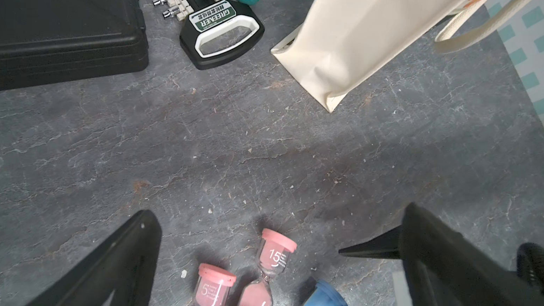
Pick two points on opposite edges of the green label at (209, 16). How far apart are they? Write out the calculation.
Physical size ~ 6.6 cm
Opposite edges: (193, 24), (232, 6)
Size in pixels = sqrt((232 - 193)**2 + (24 - 6)**2) = 43 px
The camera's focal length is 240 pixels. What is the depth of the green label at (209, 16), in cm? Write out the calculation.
Distance = focal length * physical size / size in pixels = 240 * 6.6 / 43 = 36.8 cm
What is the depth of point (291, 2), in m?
0.41
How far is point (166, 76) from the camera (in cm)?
34.4
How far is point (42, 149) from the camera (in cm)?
28.6
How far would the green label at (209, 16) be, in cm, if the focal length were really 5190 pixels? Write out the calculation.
Distance = focal length * physical size / size in pixels = 5190 * 6.6 / 43 = 796.6 cm
